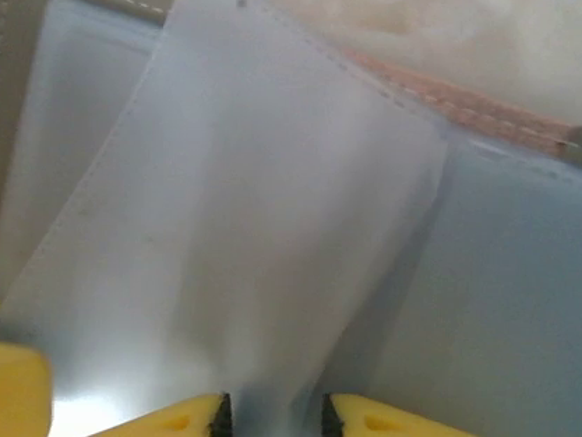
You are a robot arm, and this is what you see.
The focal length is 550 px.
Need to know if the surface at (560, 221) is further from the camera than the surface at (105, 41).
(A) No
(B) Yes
(A) No
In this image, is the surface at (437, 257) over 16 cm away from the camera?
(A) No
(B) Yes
(A) No
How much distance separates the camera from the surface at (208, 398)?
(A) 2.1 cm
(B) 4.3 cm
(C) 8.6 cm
(C) 8.6 cm
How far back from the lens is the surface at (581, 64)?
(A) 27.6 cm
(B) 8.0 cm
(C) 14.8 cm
(B) 8.0 cm
